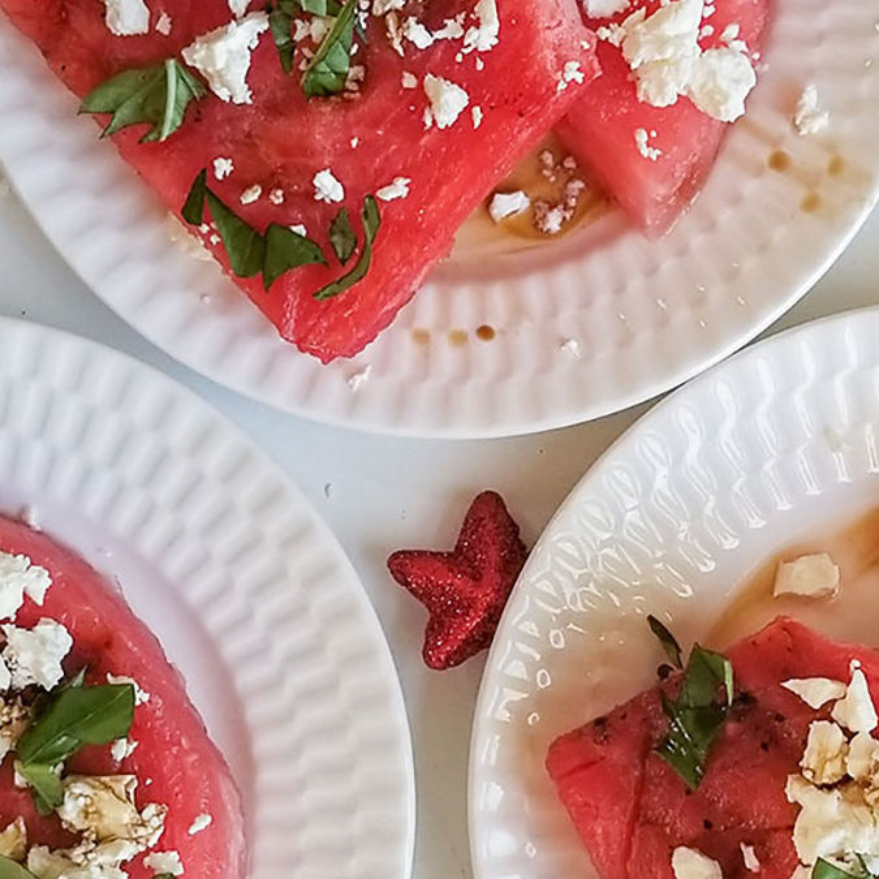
Question: To pick up the torn basil leaf @ 697,715, how wide is it across in meters?
Answer: 0.012 meters

Question: Estimate the distance that separates the torn basil leaf @ 697,715 and the red glitter star @ 465,581.
A. 0.184 meters
B. 0.101 meters
C. 0.056 meters
D. 0.031 meters
Answer: C

Question: Jaw opening for the feta crumble @ 227,56 in meters?
Answer: 0.011 meters

Question: Determine the length of the torn basil leaf @ 697,715.
A. 0.057 meters
B. 0.026 meters
Answer: B

Question: Give an estimate of the overall length of the red glitter star @ 465,581.
A. 0.020 meters
B. 0.038 meters
Answer: B

